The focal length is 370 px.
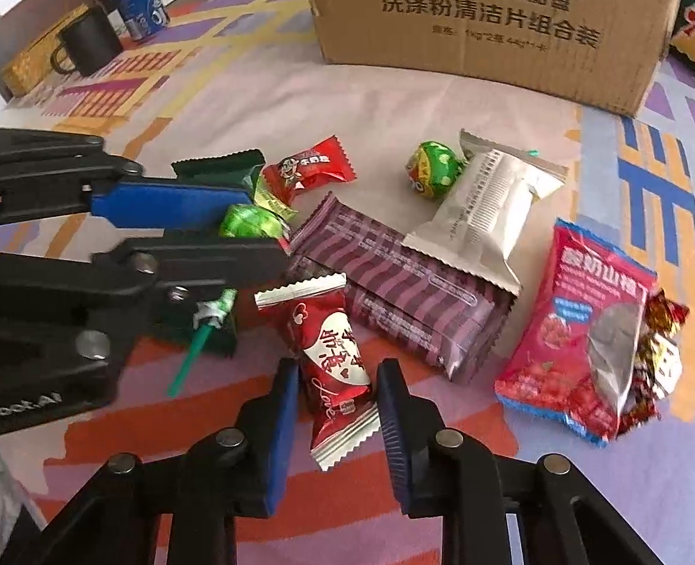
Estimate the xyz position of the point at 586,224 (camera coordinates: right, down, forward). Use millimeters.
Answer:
(114, -26, 145)

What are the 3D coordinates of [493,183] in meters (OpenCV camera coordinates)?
(0.056, -0.037, 0.128)

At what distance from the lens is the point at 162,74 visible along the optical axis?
11.53 inches

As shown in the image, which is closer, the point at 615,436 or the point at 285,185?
the point at 615,436

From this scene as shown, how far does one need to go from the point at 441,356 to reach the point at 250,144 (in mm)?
163

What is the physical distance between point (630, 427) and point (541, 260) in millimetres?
80

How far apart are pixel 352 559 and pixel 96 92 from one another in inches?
20.03

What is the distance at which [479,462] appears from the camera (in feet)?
0.218

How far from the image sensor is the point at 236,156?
0.152 meters

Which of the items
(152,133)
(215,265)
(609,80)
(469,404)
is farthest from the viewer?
(152,133)

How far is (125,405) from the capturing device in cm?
13.9

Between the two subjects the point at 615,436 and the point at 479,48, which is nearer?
the point at 615,436

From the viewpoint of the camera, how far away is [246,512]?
0.210ft

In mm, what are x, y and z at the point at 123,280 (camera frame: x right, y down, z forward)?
(-51, 0, 72)

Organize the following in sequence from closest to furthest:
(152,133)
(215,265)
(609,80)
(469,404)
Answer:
1. (215,265)
2. (469,404)
3. (609,80)
4. (152,133)

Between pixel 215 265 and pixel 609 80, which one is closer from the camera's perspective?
pixel 215 265

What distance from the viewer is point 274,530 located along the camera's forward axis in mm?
108

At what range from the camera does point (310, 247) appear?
15.4 cm

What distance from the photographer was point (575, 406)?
104mm

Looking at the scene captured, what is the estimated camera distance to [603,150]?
16.4 centimetres

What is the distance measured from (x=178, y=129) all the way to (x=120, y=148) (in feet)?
0.195

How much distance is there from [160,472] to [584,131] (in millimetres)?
251

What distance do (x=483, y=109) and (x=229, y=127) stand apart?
16.3 centimetres
